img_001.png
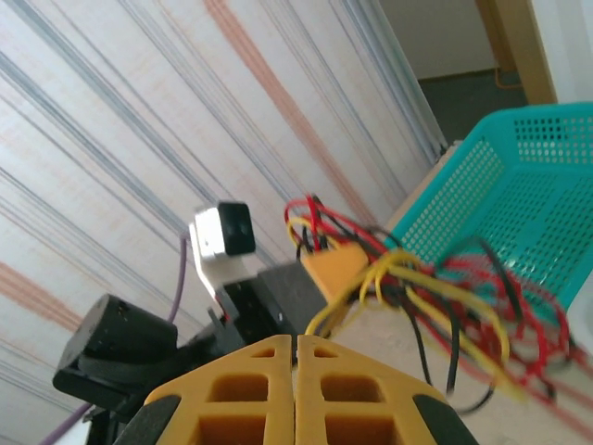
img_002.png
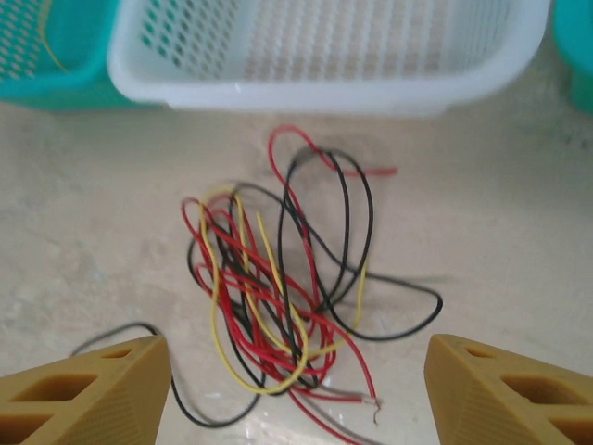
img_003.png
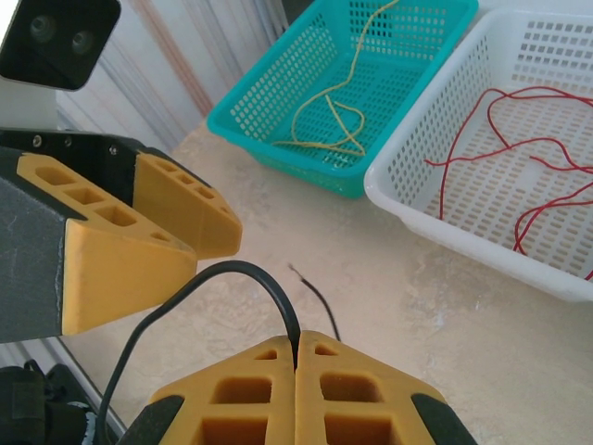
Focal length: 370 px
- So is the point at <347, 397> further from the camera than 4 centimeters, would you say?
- Yes.
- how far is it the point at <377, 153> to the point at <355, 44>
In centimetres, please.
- About 35.2 centimeters.
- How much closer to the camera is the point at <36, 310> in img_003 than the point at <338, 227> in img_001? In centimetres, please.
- 13.7 centimeters.
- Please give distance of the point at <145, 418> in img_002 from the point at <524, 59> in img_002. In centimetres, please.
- About 19.6 centimeters.
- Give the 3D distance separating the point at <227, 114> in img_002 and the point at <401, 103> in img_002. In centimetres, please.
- About 20.4 centimeters.
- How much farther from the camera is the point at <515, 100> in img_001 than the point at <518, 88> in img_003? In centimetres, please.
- 154.2 centimeters.
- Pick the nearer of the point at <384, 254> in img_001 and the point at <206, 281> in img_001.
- The point at <384, 254> in img_001.
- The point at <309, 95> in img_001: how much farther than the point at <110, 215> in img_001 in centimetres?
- About 12.3 centimeters.
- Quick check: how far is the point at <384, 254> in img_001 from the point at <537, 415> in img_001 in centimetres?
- About 33.6 centimeters.
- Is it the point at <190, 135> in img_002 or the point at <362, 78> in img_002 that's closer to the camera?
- The point at <362, 78> in img_002.
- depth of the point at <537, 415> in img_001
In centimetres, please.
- About 39.9 centimeters.
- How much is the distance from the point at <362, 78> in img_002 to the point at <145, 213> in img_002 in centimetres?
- About 23.7 centimeters.
